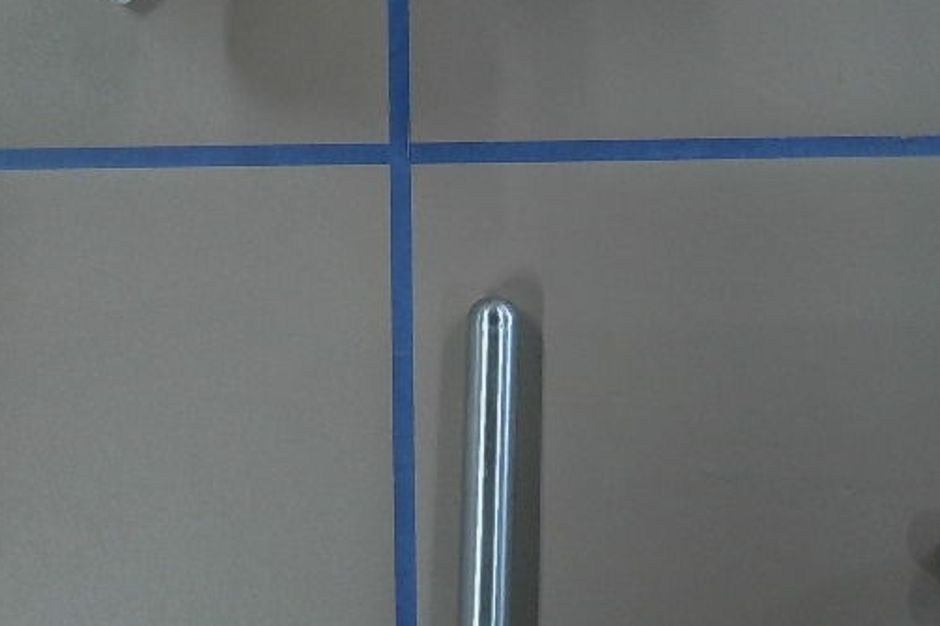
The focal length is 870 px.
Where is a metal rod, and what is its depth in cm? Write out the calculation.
Position in the image: (494, 318)
Endpoints: (461, 496), (512, 497)
Size in the image = sqrt((512 - 461)^2 + (497 - 496)^2) = 51 px
Physical size: about 2.3 cm
Depth = focal length * physical size / size in the image = 870 * 2.3 / 51 = 39.2 cm
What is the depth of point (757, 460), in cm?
40.2
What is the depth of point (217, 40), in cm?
40.4
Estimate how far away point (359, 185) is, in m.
0.404
